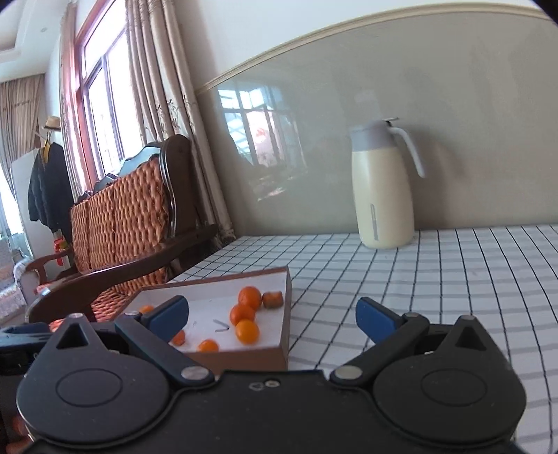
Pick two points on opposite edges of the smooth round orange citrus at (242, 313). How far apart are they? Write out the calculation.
True size: about 3.8 cm
Edge pixels: (229, 317), (253, 310)
Apparent size = sqrt((253 - 229)^2 + (317 - 310)^2) = 25 px
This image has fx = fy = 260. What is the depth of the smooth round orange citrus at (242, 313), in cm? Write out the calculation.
Distance from the camera = focal length * true size / apparent size = 260 * 3.8 / 25 = 39.5 cm
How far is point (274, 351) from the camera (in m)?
0.271
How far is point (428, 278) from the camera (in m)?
0.383
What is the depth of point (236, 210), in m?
0.910
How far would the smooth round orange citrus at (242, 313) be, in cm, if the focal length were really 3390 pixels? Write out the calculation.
Distance from the camera = focal length * true size / apparent size = 3390 * 3.8 / 25 = 515.3 cm
